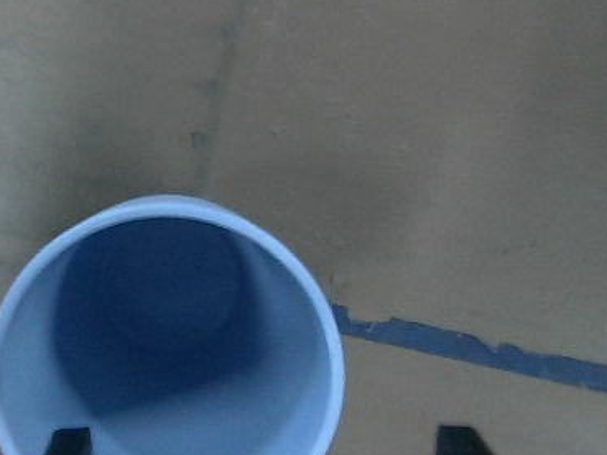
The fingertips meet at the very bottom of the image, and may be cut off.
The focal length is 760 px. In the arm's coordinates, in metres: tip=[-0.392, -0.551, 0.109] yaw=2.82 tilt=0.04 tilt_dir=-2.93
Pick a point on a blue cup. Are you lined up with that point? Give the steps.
Blue cup: pixel (165, 329)
Where the gripper would land: (240, 324)
Offset right in the picture: about -0.025 m
Offset up in the picture: about -0.006 m
Picture right, in the arm's axes = (cos(yaw), sin(yaw)) = (cos(2.82), sin(2.82)) = (-0.949, 0.316)
Picture up, in the arm's axes = (-sin(yaw), cos(yaw)) = (-0.316, -0.949)
Move = offset right * picture right + offset up * picture up = -0.025 * (-0.949, 0.316) + (-0.006) * (-0.316, -0.949) = (0.026, -0.002) m
Target = tip + move = (-0.392, -0.551) + (0.026, -0.002) = (-0.366, -0.553) m
Distance to move = sqrt(0.026^2 + (-0.002)^2) = 0.026 m
Lined up (within 0.02 m)? 0.026 >= 0.02, so no
